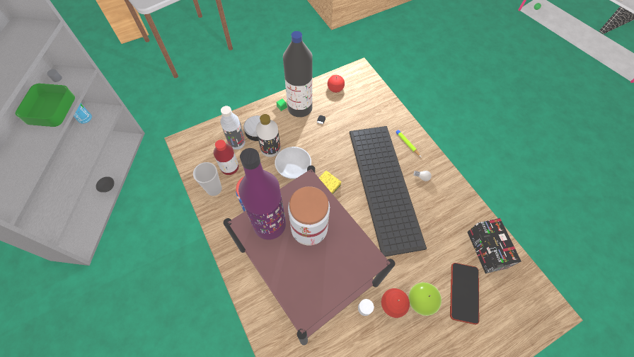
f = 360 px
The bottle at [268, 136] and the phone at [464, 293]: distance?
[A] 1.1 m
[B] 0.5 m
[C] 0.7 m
[C]

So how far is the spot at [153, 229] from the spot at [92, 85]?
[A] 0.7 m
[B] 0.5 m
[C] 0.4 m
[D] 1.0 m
[A]

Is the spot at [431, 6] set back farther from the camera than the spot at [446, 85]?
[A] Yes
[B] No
[A]

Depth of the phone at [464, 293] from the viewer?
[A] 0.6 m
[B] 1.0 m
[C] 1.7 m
[B]

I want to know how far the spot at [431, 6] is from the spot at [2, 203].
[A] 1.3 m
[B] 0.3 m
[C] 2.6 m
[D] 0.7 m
[C]

